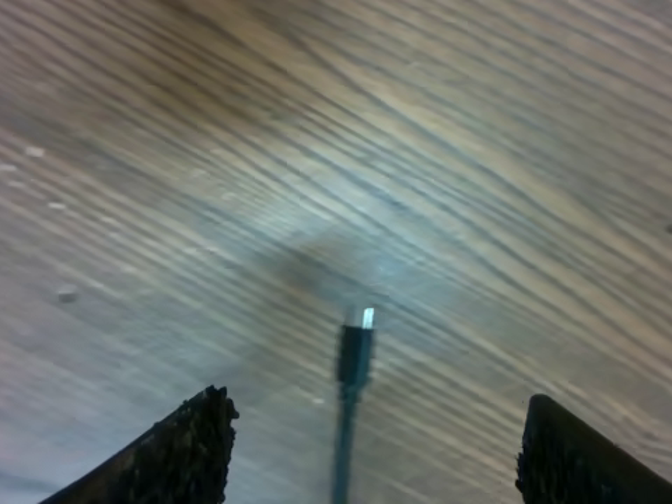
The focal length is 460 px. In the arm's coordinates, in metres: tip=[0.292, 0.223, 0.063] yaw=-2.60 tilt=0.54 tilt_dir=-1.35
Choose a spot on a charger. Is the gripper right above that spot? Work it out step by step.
Charger: at (349, 371)
Spot straight below the gripper: (348, 361)
Offset right in the image ≈ 0.000 m
Offset up in the image ≈ -0.004 m
Image right, in the arm's axes = (cos(yaw), sin(yaw)) = (cos(-2.60), sin(-2.60)) = (-0.857, -0.516)
Image up, in the arm's axes = (-sin(yaw), cos(yaw)) = (0.516, -0.857)
Move = offset right × image right + offset up × image up = 0.000 × (-0.857, -0.516) + (-0.004) × (0.516, -0.857) = (-0.002, 0.003) m
New position = tip + move = (0.292, 0.223) + (-0.002, 0.003) = (0.290, 0.226) m
Distance to move = √((-0.002)² + 0.003²) = 0.004 m
Lined up (within 0.02 m)? 0.004 < 0.02, so yes
